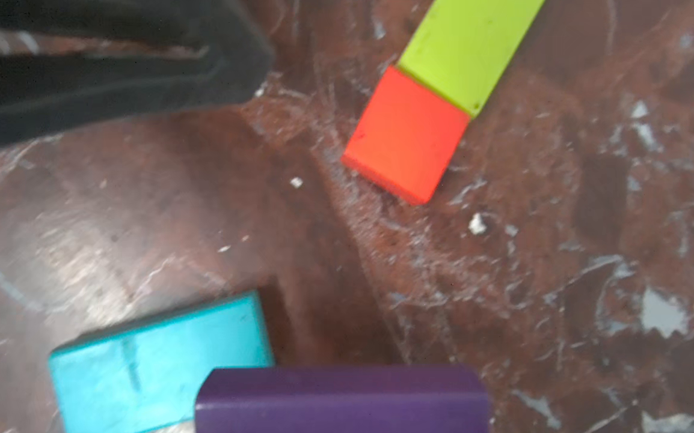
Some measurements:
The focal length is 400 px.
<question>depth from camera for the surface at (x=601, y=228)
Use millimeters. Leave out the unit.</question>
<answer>149</answer>
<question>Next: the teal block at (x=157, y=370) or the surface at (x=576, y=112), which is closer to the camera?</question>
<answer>teal block at (x=157, y=370)</answer>
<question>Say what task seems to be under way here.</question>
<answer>It looks like coloured blocks are being handled or arranged with a gripper, though no block is clearly being grasped.</answer>
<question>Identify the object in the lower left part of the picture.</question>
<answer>It is a flat, rectangular teal block, partly cut off by the bottom edge.</answer>
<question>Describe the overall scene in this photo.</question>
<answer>Several brightly coloured blocks, in red-orange, yellow-green, teal and purple, lie on or above a worn, reddish-brown marbled surface. A dark, blurry object with a slot-like gap reaches in from the upper left. The surface has pale streaks, scuffs and small white specks.</answer>
